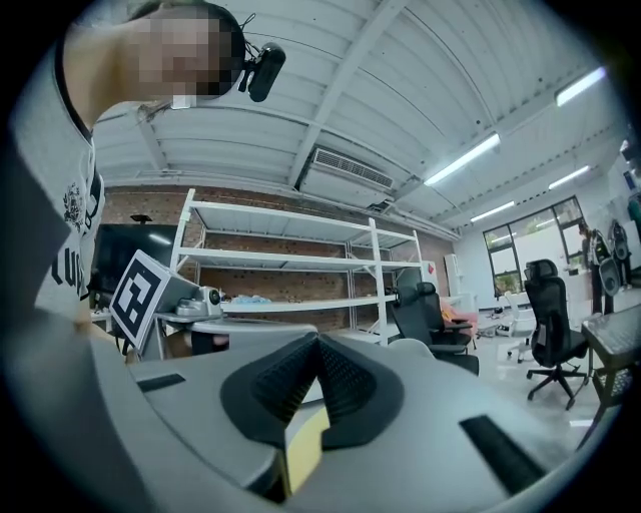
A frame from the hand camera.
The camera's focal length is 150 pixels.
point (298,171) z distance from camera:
179.2 centimetres
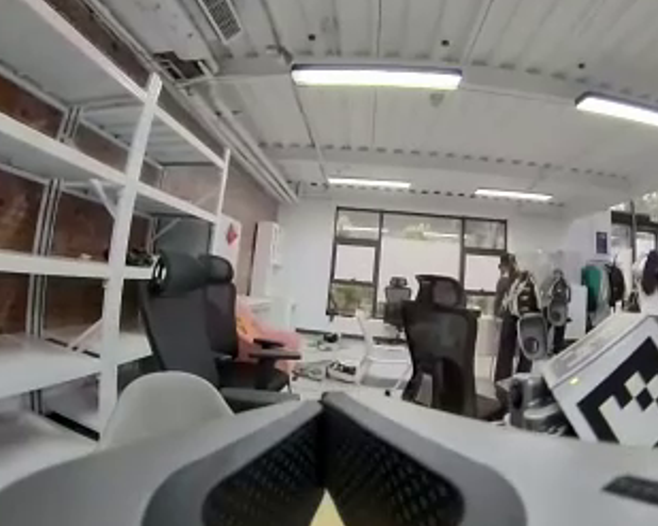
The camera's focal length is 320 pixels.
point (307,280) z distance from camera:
475.9 centimetres
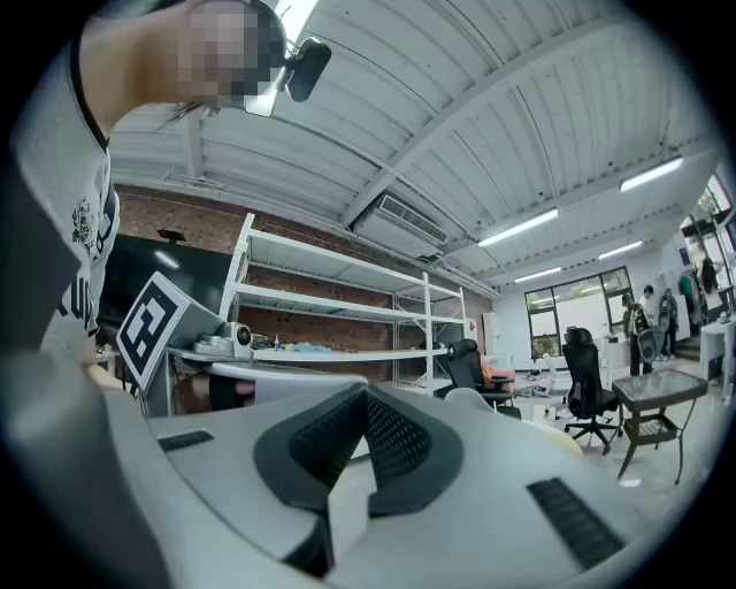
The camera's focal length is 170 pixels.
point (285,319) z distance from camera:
159.9 centimetres
